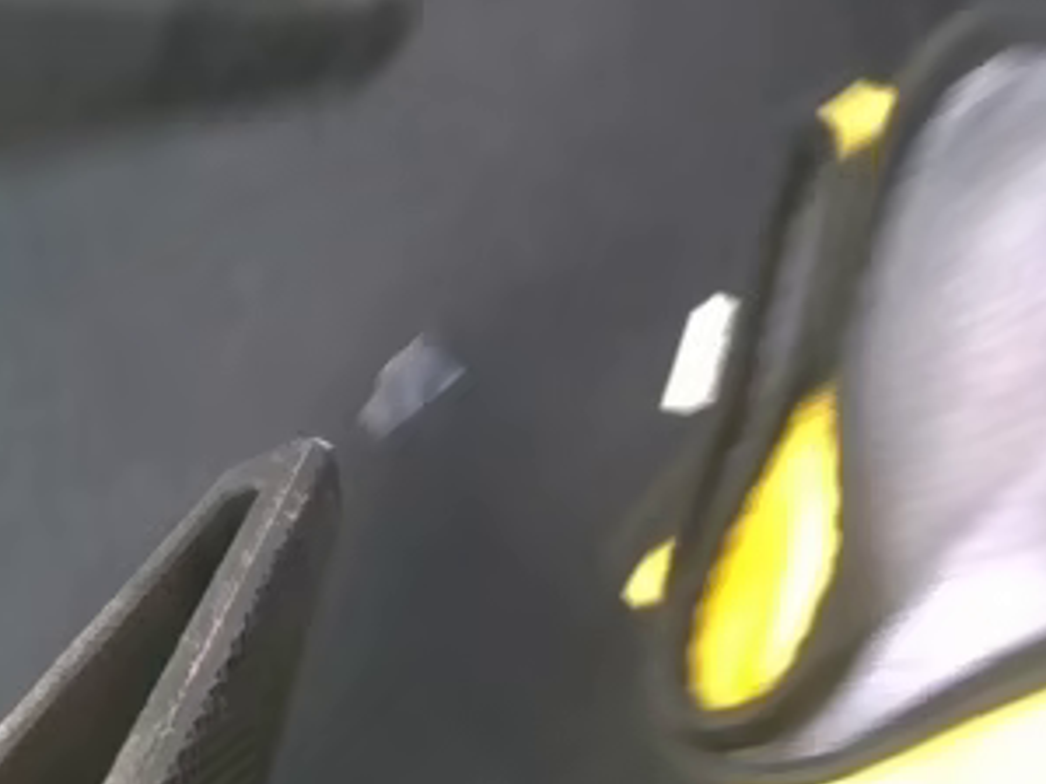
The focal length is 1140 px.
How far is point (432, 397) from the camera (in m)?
0.28
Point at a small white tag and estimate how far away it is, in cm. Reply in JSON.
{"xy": [690, 390], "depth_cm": 26.0}
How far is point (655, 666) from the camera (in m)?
0.25
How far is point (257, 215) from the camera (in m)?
0.31
